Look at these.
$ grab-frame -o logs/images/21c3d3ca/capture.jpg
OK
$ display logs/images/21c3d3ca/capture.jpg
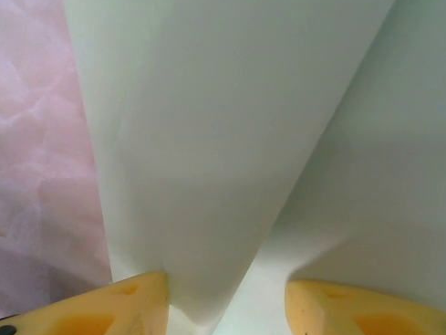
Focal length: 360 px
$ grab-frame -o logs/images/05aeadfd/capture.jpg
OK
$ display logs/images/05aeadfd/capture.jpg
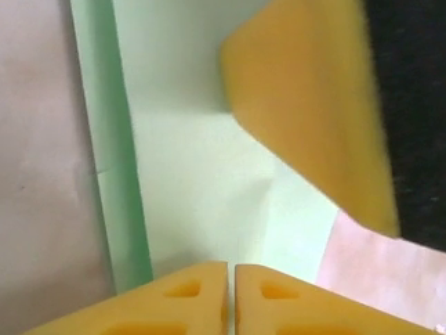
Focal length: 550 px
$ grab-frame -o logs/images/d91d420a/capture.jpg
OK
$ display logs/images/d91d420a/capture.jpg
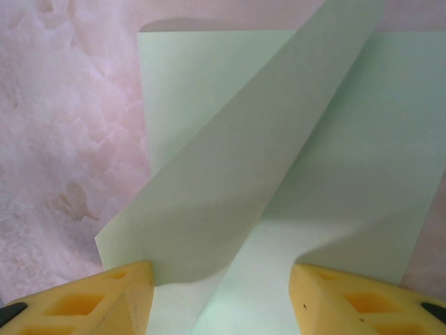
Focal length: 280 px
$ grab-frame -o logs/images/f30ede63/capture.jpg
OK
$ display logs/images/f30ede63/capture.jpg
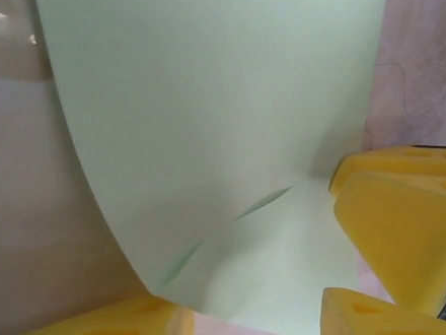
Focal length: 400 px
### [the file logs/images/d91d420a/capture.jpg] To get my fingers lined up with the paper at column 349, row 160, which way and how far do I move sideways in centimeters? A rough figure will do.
To be in line with the paper at column 349, row 160, the fingertips should slide 3 cm right.

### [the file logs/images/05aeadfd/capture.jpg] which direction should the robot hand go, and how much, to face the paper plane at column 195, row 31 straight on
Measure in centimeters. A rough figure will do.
The sideways and vertical offset from the gripper's axis to the paper plane at column 195, row 31 is 1 cm left and 3 cm up.

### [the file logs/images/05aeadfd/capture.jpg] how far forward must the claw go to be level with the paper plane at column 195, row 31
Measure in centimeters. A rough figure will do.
Moving straight along its axis, the tool tip reaches the level of the paper plane at column 195, row 31 after 3 cm.

